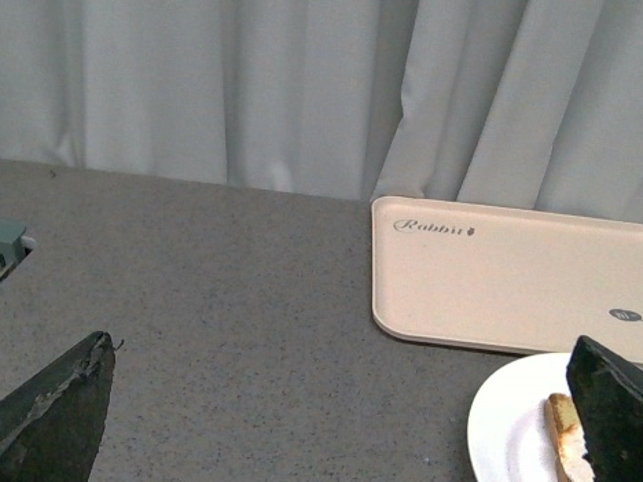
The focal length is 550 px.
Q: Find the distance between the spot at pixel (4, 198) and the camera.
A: From the viewpoint of this photo, the spot at pixel (4, 198) is 66.0 cm away.
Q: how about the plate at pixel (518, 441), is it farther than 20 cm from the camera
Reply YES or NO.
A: YES
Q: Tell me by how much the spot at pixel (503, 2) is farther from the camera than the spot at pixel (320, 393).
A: Subtracting the depth of the spot at pixel (320, 393) from that of the spot at pixel (503, 2) gives 15.3 cm.
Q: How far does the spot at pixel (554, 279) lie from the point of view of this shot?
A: The camera depth at the spot at pixel (554, 279) is 61.9 cm.
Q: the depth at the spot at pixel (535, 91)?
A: The camera depth at the spot at pixel (535, 91) is 62.5 cm.
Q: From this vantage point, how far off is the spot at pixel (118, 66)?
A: The camera sees the spot at pixel (118, 66) at a depth of 66.1 cm.
